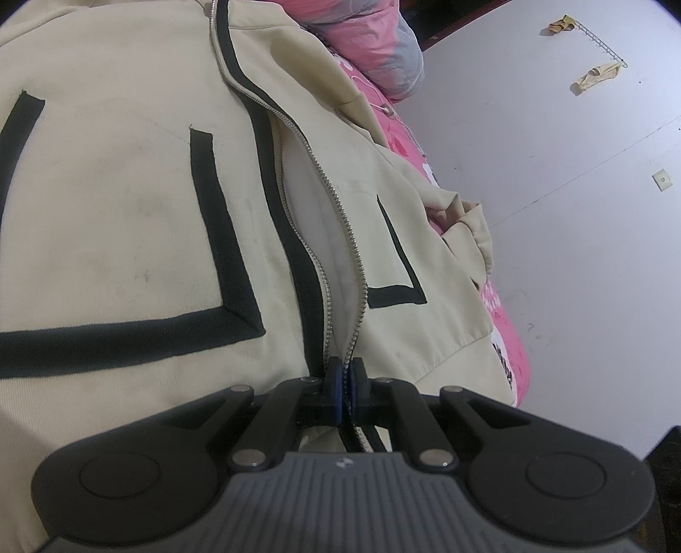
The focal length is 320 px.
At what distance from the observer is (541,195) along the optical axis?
1122 millimetres

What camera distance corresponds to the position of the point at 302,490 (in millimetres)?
49

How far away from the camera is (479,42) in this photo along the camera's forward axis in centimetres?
125.4

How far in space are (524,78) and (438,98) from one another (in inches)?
19.59

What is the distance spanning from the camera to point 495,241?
1251mm

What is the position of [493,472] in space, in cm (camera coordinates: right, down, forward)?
(3.1, 3.7, 5.2)

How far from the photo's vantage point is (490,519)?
4.2 cm

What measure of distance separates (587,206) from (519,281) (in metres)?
0.462

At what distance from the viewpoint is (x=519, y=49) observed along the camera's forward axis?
1.116 m

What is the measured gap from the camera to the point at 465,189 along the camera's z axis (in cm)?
133.7

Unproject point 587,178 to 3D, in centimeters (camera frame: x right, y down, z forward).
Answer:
(104.6, -49.0, 98.6)

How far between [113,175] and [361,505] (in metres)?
0.157

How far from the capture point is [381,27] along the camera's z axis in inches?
23.50

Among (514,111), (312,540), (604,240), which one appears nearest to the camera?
(312,540)

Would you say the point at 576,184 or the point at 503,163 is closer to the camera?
the point at 576,184

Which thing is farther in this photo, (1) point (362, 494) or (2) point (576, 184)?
(2) point (576, 184)

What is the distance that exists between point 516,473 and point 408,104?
186.9 cm
